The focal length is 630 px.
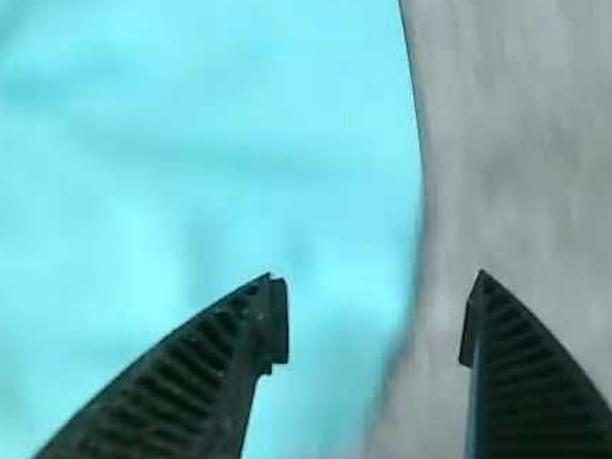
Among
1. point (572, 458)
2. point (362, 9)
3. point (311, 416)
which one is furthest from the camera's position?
point (311, 416)

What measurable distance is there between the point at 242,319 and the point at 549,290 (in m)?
0.121

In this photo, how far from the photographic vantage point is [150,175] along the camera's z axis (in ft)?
0.638

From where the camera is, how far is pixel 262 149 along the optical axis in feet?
0.618

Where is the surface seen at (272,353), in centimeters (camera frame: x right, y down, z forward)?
(-0.7, 2.5, 13.0)

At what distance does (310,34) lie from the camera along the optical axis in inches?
6.95

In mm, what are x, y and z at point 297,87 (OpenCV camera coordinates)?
(-2, -41, 181)

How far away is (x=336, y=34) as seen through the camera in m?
0.176

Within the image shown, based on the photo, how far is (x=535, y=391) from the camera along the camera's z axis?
94 millimetres

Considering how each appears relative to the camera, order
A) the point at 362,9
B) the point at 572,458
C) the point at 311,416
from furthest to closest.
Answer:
the point at 311,416 > the point at 362,9 > the point at 572,458

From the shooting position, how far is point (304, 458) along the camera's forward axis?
223 millimetres

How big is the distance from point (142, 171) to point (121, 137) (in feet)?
0.038

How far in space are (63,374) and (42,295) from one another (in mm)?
29

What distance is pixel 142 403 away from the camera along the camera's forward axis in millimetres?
96

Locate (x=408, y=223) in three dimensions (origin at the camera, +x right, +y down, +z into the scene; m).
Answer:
(0.031, -0.002, 0.194)

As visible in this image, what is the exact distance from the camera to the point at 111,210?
0.199 meters

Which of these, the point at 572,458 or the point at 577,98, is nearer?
the point at 572,458

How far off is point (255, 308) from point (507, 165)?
0.102m

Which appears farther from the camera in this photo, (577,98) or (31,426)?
(31,426)

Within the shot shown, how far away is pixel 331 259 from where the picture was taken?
0.199 metres

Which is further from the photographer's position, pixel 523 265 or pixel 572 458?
pixel 523 265

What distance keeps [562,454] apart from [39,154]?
6.55 inches

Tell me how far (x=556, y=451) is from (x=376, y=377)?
5.18 inches
